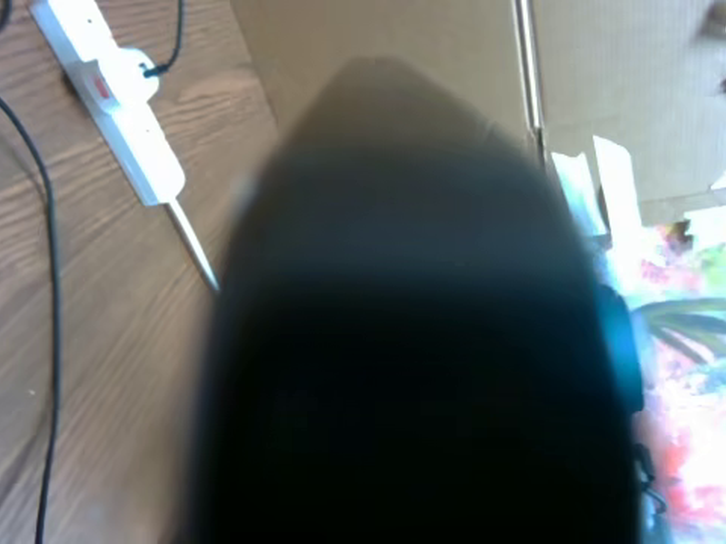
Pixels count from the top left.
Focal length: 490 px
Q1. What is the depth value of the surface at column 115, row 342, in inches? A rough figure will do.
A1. 19in.

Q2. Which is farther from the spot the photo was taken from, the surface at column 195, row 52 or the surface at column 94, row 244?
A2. The surface at column 195, row 52.

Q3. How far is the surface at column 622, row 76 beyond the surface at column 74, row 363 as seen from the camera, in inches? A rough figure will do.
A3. 13in.

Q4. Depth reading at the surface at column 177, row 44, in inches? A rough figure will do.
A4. 19in.

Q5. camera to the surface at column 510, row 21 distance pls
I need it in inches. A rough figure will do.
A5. 29in.

